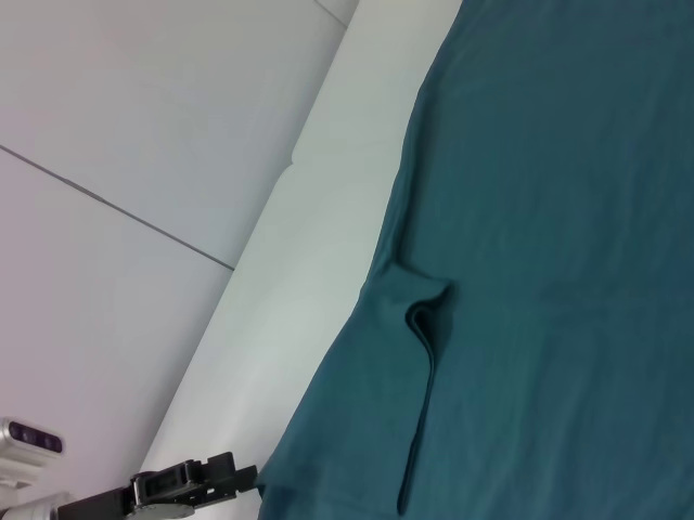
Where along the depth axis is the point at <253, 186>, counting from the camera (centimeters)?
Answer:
85.4
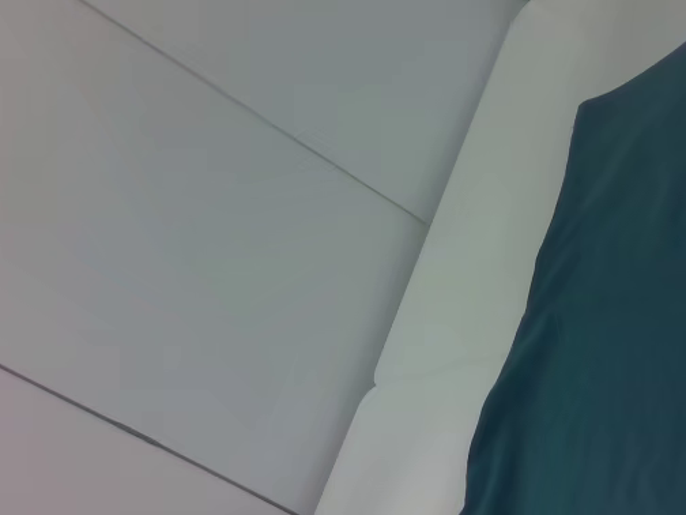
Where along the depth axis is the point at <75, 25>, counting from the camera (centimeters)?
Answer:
88.4
